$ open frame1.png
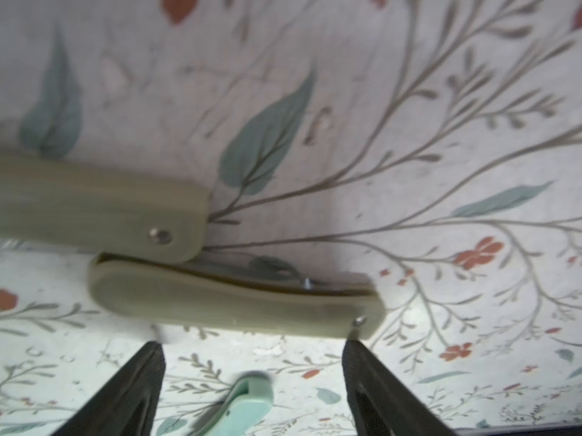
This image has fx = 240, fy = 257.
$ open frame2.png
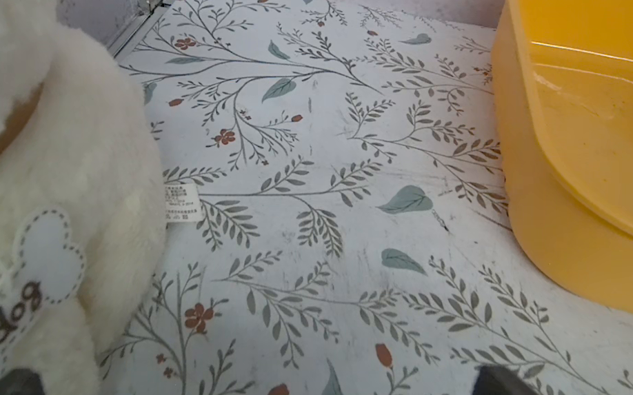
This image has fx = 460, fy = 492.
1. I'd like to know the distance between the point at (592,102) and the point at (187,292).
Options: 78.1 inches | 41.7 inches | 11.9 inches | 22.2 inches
11.9 inches
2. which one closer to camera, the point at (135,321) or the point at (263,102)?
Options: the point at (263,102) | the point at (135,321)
the point at (135,321)
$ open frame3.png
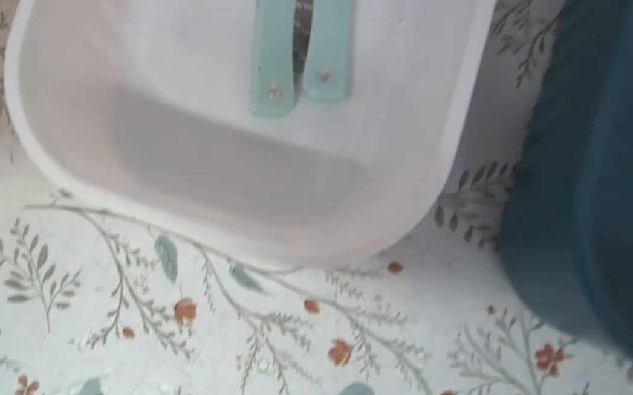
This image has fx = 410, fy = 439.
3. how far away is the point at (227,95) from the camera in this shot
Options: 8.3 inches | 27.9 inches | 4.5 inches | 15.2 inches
8.3 inches
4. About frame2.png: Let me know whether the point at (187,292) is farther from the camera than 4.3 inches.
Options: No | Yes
Yes
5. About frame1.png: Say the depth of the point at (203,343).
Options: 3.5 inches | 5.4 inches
3.5 inches
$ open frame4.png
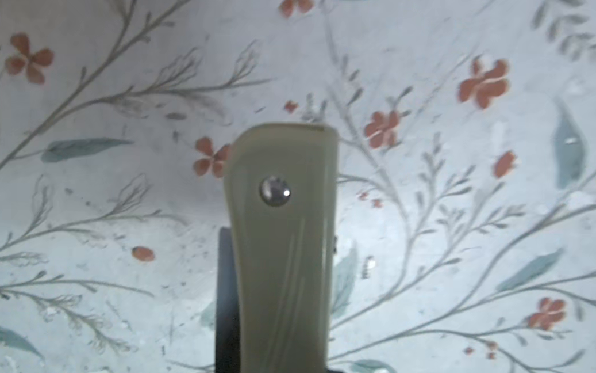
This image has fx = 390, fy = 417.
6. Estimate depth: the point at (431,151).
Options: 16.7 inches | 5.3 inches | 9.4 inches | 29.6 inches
5.3 inches
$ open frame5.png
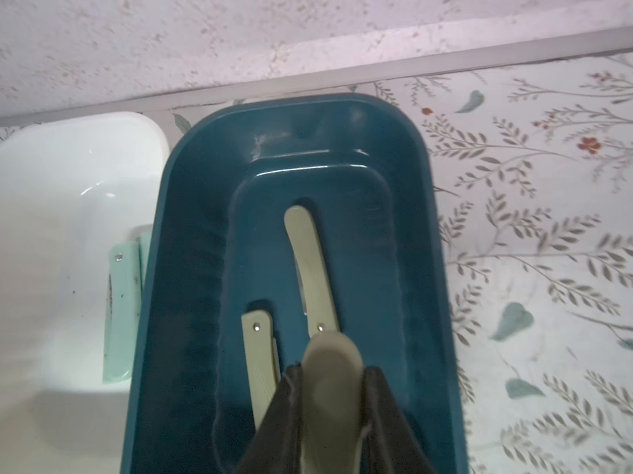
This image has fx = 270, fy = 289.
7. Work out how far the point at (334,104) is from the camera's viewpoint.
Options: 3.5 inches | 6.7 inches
6.7 inches
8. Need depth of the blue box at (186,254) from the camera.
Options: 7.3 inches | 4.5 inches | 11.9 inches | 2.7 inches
7.3 inches
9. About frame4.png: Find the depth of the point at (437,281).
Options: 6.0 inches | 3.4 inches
6.0 inches
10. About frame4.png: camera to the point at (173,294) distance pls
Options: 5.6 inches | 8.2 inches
5.6 inches
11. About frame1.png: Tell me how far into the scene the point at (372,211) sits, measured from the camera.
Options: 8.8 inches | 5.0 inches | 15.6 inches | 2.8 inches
2.8 inches
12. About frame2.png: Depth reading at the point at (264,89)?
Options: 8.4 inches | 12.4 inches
12.4 inches
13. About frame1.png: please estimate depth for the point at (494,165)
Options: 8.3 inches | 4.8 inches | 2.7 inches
2.7 inches
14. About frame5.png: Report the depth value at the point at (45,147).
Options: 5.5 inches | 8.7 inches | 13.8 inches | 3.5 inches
8.7 inches
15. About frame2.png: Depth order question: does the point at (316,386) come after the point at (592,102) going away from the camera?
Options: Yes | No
No
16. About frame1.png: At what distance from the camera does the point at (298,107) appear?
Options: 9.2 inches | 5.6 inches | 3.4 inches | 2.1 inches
2.1 inches
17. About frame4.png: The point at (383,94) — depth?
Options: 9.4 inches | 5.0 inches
5.0 inches
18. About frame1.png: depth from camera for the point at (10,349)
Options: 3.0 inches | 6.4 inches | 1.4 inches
3.0 inches
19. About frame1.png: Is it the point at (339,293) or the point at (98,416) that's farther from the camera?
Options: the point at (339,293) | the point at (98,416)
the point at (339,293)
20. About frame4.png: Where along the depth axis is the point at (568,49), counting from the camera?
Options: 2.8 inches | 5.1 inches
5.1 inches
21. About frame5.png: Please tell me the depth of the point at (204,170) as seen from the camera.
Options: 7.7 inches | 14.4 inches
7.7 inches
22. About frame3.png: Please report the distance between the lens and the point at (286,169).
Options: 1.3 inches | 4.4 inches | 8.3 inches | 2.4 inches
8.3 inches
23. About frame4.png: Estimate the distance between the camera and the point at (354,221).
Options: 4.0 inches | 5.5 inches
5.5 inches
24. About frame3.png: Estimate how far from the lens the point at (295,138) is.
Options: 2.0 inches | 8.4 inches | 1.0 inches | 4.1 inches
8.4 inches
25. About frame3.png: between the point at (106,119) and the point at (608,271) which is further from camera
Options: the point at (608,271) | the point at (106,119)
the point at (608,271)
